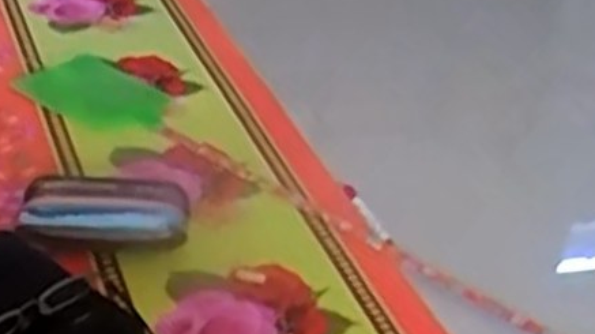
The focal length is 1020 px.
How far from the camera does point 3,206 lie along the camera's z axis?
0.991 meters

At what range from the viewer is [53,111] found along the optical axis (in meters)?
1.152

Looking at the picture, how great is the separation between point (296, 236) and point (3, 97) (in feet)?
1.270

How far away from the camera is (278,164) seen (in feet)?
3.608

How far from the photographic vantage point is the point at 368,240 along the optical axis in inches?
40.53

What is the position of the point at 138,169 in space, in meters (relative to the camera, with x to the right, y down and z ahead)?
(-0.164, 0.003, 1.049)

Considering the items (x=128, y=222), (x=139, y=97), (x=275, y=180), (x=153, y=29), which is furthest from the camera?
(x=153, y=29)

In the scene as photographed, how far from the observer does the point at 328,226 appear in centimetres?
104.2

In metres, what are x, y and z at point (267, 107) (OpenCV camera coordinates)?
(-0.036, -0.072, 1.218)

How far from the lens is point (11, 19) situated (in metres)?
1.327

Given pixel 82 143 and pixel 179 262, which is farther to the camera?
pixel 82 143

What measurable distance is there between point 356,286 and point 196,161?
0.230 m

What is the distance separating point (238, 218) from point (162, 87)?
269mm

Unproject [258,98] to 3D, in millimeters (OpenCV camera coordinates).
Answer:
(-48, -82, 1230)

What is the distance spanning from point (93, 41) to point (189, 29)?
0.446 feet

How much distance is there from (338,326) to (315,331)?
2.3 cm

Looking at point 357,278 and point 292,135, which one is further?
point 292,135

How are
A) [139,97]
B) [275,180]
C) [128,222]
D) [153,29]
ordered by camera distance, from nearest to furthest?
1. [128,222]
2. [275,180]
3. [139,97]
4. [153,29]

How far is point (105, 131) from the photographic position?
1.116m

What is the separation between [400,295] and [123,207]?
0.276 metres

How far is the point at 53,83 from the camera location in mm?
1206

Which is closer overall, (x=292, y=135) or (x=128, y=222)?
(x=128, y=222)

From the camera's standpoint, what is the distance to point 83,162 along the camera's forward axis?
106.8 cm
